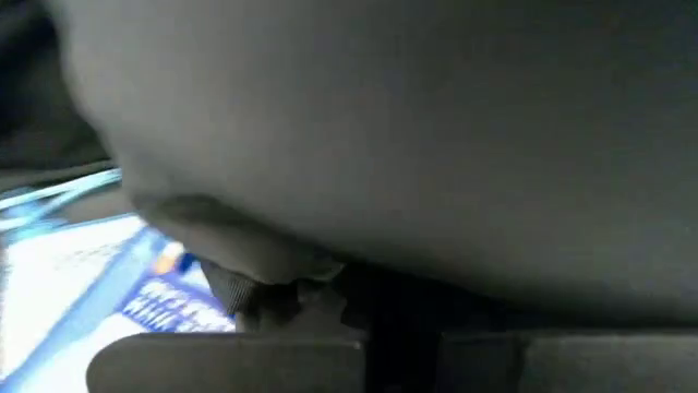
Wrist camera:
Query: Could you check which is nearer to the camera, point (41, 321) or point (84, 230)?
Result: Point (41, 321)
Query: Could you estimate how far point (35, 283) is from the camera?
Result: 6.9 in
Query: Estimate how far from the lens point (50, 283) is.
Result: 7.0 in
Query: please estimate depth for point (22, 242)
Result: 7.2 in
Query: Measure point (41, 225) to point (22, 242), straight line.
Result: 0.5 in
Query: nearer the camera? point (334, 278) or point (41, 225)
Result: Point (334, 278)
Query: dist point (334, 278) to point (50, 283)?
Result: 7.1 in
